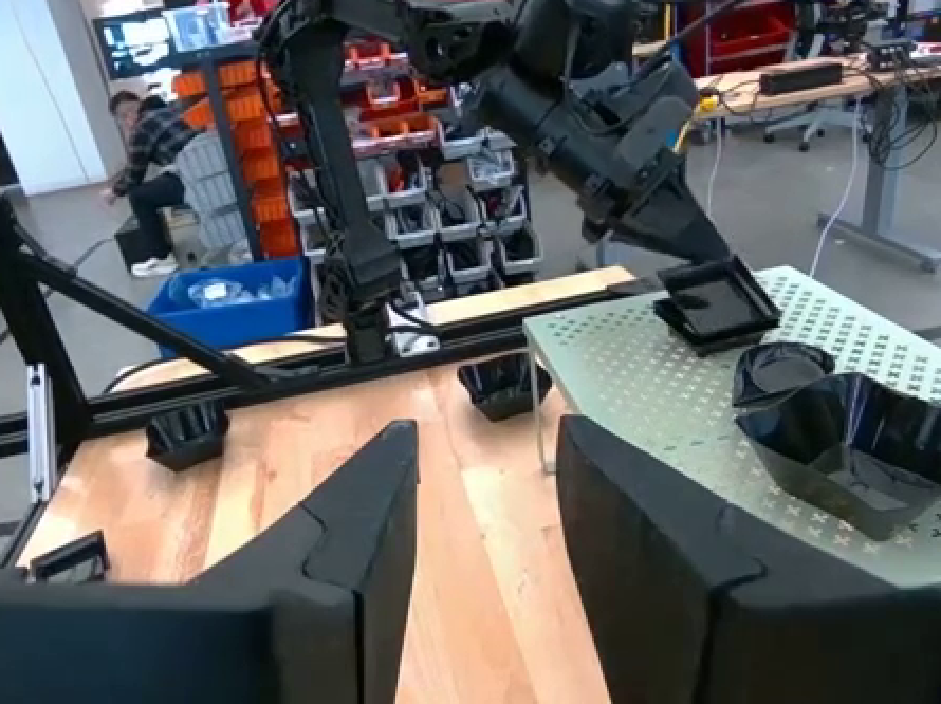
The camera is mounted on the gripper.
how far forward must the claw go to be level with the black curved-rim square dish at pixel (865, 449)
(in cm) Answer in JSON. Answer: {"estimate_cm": 21.3}
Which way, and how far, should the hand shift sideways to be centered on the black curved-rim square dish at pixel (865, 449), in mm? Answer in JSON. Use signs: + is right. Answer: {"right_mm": 224}
